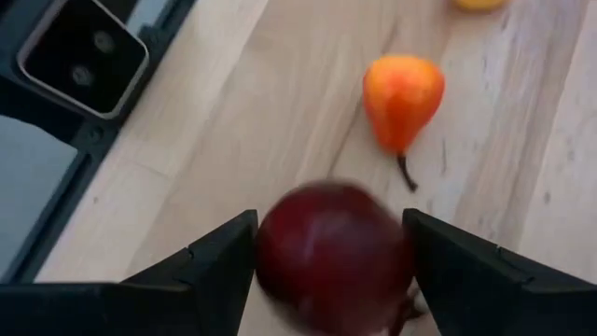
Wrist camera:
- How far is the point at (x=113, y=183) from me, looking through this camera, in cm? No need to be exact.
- approximately 15 cm
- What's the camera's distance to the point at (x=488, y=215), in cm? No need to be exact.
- approximately 11 cm
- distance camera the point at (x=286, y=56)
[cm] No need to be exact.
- approximately 15 cm
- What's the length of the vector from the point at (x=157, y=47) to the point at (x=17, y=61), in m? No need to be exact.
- approximately 0.07 m
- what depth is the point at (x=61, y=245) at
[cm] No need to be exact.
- approximately 15 cm
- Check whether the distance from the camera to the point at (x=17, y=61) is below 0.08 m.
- no
